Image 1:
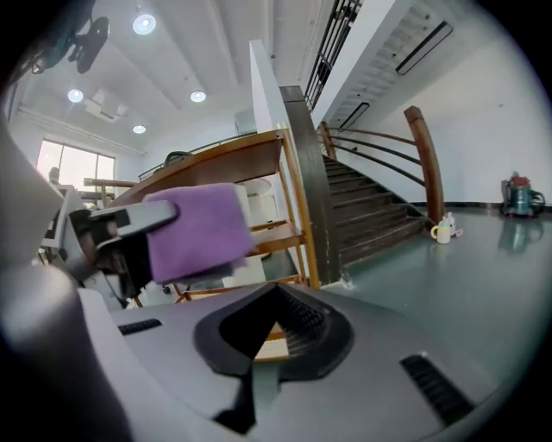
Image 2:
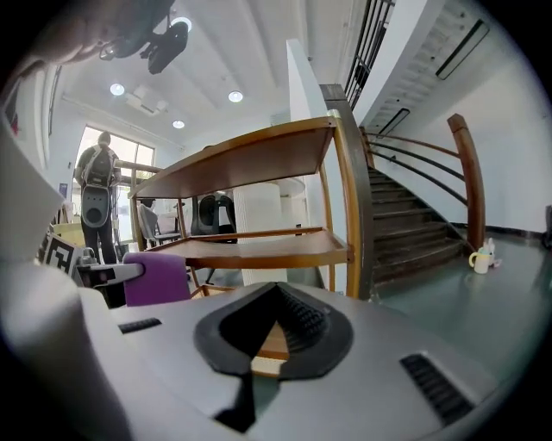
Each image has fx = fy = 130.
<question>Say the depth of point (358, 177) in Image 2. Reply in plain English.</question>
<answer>53.4cm.</answer>
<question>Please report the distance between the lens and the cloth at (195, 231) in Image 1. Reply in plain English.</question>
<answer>16.3cm from the camera.</answer>
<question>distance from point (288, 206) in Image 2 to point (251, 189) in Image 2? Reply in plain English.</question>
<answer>Approximately 80.2cm.</answer>
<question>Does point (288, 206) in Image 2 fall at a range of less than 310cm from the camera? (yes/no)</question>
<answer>Yes.</answer>
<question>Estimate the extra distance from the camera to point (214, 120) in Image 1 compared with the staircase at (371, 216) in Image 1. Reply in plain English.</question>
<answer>Around 305.7cm, I think.</answer>
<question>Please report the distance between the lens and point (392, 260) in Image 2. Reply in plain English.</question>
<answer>Depth: 67.6cm.</answer>
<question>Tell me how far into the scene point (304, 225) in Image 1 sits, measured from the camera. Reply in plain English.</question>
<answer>I'd estimate 25.6cm.</answer>
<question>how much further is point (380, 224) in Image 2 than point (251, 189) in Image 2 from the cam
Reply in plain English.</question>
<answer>Around 37.6cm deeper.</answer>
